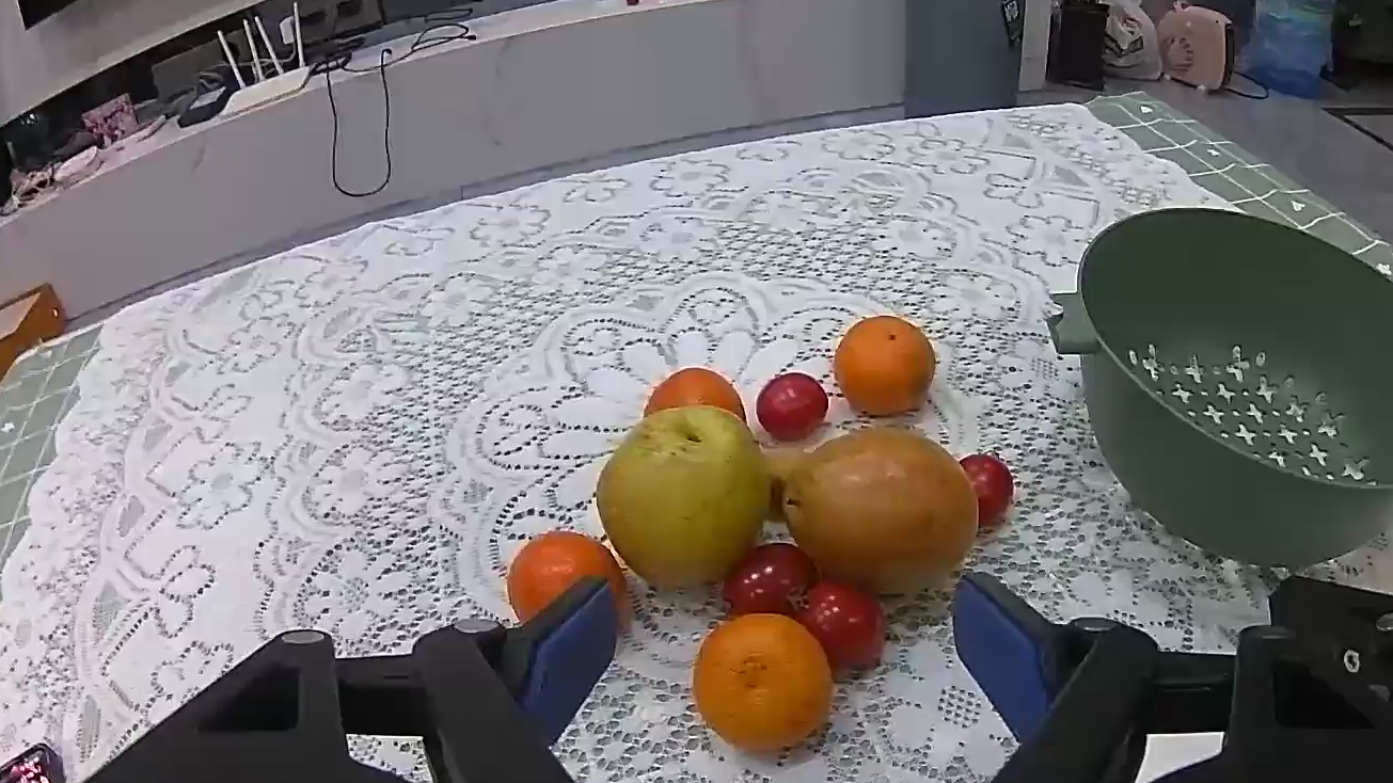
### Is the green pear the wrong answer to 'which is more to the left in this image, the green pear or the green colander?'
no

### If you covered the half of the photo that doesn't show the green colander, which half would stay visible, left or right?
right

